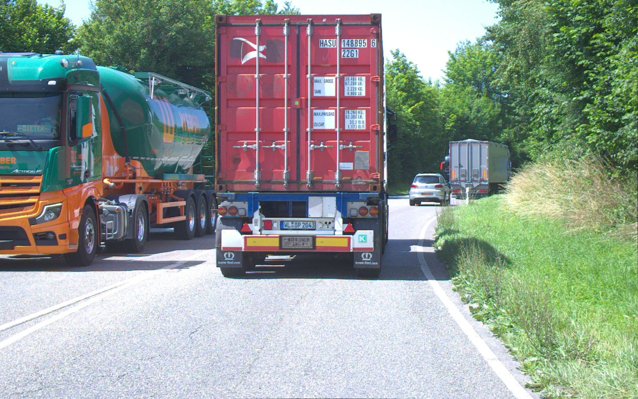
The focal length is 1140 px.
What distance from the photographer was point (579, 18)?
2333 cm

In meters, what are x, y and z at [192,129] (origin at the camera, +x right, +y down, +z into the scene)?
(-2.88, -1.52, 26.30)

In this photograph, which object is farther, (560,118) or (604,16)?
(560,118)

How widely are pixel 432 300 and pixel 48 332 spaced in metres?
4.94

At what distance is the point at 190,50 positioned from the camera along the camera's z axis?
50864 millimetres

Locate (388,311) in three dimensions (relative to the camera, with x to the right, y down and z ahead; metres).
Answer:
(0.79, 1.28, 12.57)

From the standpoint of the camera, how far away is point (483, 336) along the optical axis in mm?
10725

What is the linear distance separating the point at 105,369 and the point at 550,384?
3.40m

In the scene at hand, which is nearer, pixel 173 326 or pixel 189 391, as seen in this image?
pixel 189 391

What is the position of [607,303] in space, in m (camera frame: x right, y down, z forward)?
(3.31, 1.22, 12.97)

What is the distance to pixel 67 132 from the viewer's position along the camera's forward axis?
18821mm

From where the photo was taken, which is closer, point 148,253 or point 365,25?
point 365,25

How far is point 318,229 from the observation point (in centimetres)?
1614

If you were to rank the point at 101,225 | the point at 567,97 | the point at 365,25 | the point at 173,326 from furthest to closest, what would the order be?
1. the point at 567,97
2. the point at 101,225
3. the point at 365,25
4. the point at 173,326

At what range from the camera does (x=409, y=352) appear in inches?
381

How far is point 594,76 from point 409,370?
16.8m

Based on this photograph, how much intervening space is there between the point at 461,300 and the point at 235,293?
2874 mm

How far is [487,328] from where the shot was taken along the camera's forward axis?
11368 mm

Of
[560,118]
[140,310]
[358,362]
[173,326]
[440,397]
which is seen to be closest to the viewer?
[440,397]

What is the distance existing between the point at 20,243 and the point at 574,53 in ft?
40.1

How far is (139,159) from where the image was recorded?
80.4ft

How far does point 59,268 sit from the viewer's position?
18.5 m

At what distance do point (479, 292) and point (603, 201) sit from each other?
7.26 meters
